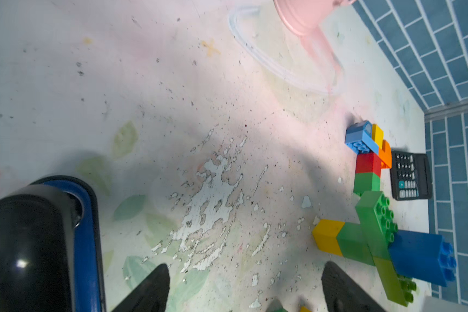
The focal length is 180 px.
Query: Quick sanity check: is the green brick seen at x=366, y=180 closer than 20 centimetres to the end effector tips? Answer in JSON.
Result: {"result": false}
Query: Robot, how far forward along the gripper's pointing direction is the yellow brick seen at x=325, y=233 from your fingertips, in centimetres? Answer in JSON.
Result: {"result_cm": 12}
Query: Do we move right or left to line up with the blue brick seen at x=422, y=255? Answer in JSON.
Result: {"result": "right"}
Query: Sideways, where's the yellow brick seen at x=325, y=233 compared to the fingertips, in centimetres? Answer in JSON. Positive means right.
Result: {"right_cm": 11}
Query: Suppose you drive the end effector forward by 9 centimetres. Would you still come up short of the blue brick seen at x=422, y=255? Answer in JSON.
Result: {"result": false}
